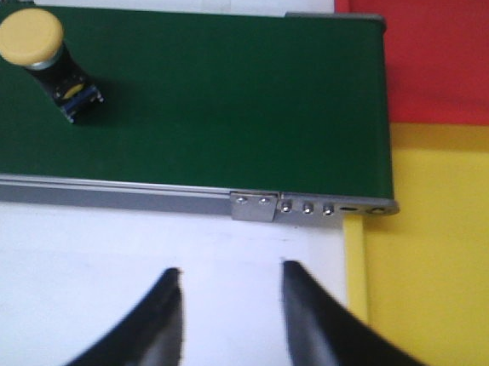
Which direction and how far sideways to align the fingertips with the yellow button at <31, 34>? Answer: 11.1 cm left
I need the approach-axis distance from the fingertips to the yellow button at <31, 34>. Answer: About 15.1 cm
